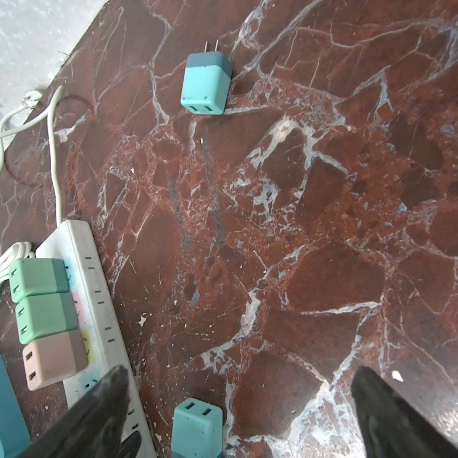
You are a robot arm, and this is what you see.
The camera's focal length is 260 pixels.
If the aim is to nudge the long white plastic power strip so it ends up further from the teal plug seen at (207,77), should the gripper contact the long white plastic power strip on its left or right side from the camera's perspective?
right
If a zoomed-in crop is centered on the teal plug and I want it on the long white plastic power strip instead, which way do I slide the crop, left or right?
left
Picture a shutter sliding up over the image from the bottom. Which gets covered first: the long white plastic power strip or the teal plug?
the long white plastic power strip
